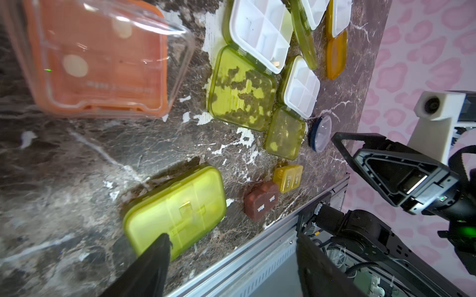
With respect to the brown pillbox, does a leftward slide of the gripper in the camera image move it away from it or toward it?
Away from it
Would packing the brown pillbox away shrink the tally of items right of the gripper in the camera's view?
Yes
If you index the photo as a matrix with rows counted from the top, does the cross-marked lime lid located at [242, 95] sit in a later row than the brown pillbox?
No
